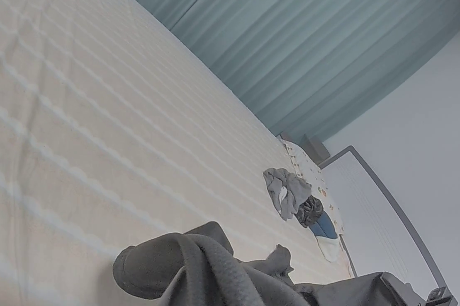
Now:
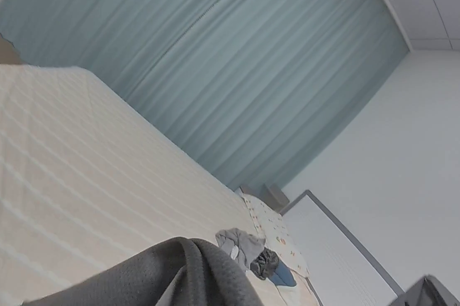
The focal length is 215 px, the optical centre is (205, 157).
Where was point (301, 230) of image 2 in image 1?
[339, 186]
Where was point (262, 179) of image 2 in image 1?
[304, 129]
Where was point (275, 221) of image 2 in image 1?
[316, 172]
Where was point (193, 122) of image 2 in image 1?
[238, 59]
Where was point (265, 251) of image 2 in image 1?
[310, 197]
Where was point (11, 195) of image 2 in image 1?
[51, 92]
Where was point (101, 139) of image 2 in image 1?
[149, 58]
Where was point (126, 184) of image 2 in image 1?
[177, 104]
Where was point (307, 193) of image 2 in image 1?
[350, 150]
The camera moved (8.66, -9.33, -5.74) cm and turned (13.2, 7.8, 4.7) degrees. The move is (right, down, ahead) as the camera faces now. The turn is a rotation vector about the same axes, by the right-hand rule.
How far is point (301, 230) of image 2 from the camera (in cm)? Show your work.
Match in image 1: (339, 186)
Lens distortion: too large to triangulate
Estimated depth ≈ 158.6 cm
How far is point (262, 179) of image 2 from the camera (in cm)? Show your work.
Match in image 1: (304, 129)
Lens distortion: too large to triangulate
Estimated depth ≈ 207.5 cm
